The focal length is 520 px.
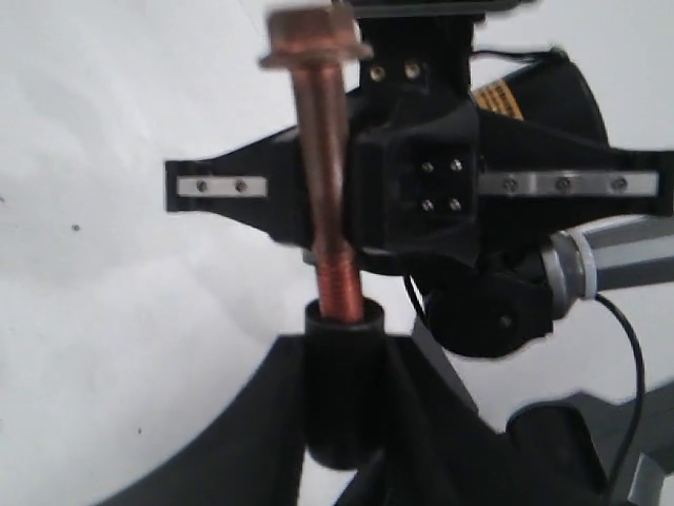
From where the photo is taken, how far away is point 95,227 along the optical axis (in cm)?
32.0

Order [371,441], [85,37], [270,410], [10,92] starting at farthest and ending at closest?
[85,37], [10,92], [371,441], [270,410]

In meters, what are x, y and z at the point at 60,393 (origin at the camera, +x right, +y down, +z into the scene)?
(-0.130, 0.077, 0.247)

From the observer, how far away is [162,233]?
36.8 cm

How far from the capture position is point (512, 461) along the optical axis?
69 millimetres

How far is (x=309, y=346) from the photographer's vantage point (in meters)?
0.105

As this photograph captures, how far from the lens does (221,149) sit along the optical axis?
20.00 inches

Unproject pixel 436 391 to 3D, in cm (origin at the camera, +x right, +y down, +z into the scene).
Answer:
(1.7, 2.7, 8.9)

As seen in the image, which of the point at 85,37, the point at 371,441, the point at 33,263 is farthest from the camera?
the point at 85,37

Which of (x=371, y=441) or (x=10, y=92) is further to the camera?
(x=10, y=92)

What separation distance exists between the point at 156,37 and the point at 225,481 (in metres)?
0.537

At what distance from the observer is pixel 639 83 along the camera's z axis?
60.6 cm

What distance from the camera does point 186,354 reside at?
32.5 centimetres

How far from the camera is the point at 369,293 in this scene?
0.620 m

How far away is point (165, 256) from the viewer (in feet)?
1.175

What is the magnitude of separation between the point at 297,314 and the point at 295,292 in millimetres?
24

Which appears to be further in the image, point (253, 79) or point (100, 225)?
point (253, 79)

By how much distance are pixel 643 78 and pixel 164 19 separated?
1.776ft

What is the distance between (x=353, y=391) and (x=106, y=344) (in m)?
0.222

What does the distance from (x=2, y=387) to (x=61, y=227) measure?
0.101 meters

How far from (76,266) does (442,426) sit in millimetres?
269

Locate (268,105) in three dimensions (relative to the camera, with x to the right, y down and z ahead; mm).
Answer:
(-91, -162, 678)

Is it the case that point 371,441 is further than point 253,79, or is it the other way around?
point 253,79
